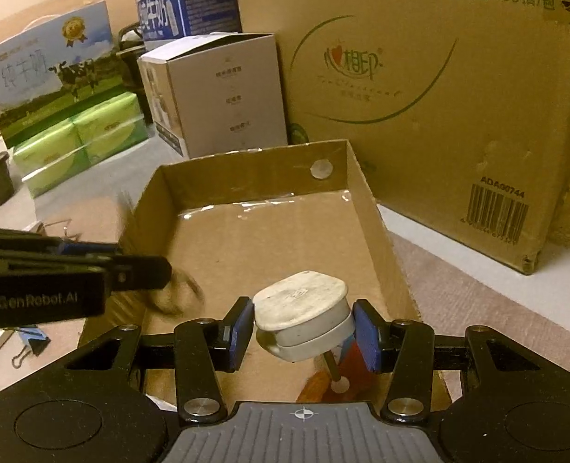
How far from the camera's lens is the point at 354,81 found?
308 millimetres

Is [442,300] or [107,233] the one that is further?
[107,233]

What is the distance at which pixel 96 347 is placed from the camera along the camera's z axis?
77mm

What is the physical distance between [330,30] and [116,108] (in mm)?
444

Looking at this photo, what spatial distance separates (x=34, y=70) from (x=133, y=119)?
0.756 feet

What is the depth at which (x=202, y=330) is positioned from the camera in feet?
0.305

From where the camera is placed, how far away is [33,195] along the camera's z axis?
0.518 metres

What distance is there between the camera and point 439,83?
23.9 cm

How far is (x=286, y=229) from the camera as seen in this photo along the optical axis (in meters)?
0.357

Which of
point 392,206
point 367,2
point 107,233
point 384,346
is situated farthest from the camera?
point 107,233

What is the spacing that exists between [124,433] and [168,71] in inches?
13.22

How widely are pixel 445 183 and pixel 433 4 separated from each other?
0.157m

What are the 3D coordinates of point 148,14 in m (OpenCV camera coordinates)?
(-0.243, -0.373, 0.483)

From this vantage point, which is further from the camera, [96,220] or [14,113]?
[14,113]

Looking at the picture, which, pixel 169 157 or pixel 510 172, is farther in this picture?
pixel 169 157

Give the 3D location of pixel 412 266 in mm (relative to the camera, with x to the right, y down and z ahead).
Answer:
(114, 32, 297)

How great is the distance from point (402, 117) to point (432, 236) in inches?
4.70

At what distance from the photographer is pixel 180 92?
1.070ft

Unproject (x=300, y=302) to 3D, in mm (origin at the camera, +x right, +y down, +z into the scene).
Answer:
(6, 27, 129)

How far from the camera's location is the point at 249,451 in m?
0.048

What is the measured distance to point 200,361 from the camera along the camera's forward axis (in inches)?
2.95

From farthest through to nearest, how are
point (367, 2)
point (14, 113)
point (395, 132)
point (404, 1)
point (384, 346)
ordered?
point (14, 113)
point (395, 132)
point (367, 2)
point (404, 1)
point (384, 346)

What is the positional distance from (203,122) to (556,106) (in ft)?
1.089
